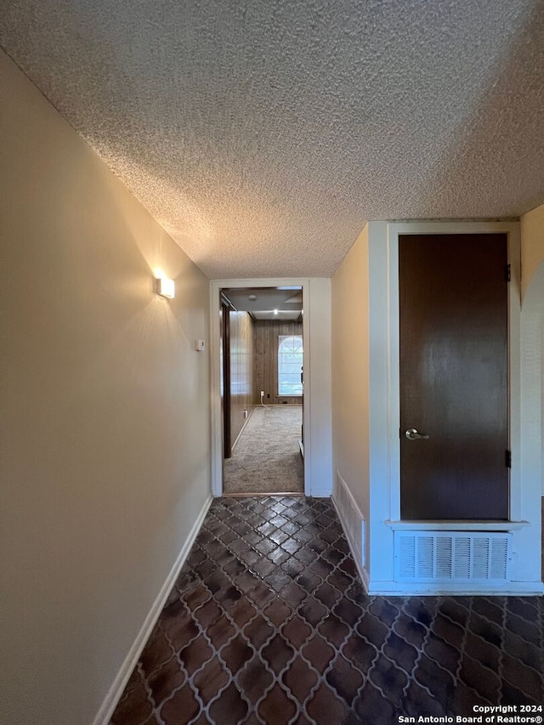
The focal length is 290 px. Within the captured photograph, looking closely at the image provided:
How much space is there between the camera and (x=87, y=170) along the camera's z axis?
1.07 m

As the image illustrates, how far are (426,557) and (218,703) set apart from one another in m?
1.30

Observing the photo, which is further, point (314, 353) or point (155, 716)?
point (314, 353)

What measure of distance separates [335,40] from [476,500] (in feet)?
7.28

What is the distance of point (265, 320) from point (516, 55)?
7.64m

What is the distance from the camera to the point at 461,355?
68.4 inches

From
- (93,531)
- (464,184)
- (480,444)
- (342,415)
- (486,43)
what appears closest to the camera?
(486,43)

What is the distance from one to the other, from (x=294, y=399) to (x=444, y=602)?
686cm

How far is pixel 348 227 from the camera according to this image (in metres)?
1.79

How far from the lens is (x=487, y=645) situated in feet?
4.69

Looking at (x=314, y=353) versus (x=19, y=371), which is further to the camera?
(x=314, y=353)

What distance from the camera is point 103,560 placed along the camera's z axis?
114 cm

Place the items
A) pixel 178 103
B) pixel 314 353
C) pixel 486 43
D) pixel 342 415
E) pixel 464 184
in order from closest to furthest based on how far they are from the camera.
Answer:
1. pixel 486 43
2. pixel 178 103
3. pixel 464 184
4. pixel 342 415
5. pixel 314 353

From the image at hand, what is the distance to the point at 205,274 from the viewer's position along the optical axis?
279cm

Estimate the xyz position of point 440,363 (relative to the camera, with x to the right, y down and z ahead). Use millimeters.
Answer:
(1018, 5, 1737)

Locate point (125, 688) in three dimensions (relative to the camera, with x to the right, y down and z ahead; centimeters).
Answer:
(-63, 140, 123)

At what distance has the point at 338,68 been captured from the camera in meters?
0.78

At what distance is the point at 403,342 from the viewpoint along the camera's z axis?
5.71 feet

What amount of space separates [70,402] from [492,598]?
2476 mm

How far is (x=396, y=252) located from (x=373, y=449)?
119 cm

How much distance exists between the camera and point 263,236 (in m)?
1.92

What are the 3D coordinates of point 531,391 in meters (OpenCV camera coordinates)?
(1.55, 0.17, 1.72)

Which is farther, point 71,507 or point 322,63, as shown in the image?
point 71,507
